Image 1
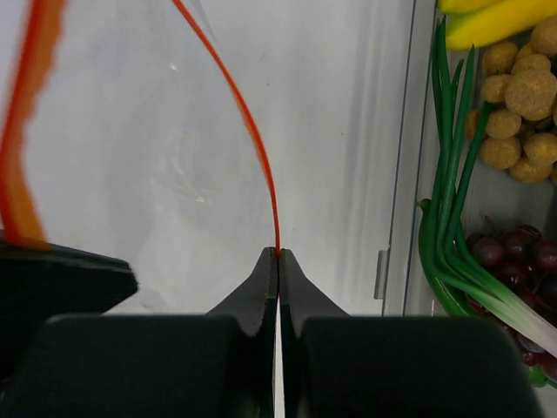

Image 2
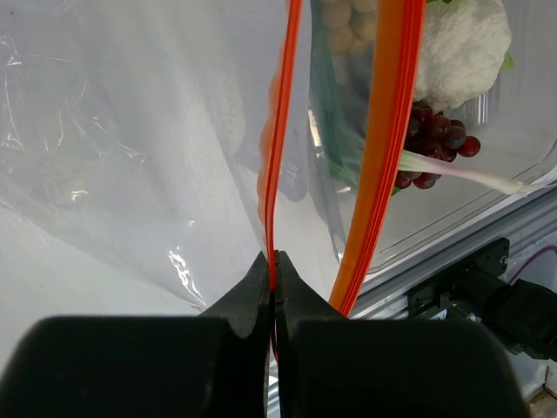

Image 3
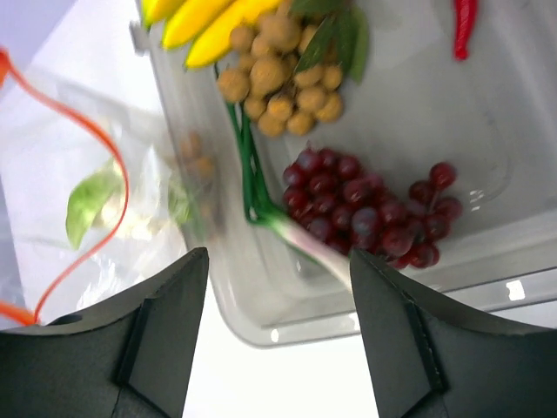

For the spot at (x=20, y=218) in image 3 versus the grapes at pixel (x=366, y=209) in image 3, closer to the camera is the grapes at pixel (x=366, y=209) in image 3.
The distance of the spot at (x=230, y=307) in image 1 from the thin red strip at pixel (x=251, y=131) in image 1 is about 304 mm.
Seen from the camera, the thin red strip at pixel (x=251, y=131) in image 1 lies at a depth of 367 mm.
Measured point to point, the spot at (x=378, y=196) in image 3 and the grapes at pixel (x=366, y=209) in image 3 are 22 mm apart.
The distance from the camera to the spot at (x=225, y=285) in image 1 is 377 mm.
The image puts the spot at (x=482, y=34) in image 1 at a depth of 245 mm.
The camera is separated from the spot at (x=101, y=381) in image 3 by 63 mm.
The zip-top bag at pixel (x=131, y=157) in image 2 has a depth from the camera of 280 mm.
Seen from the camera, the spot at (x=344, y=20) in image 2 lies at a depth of 267 mm.
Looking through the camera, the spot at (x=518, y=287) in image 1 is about 229 mm away.
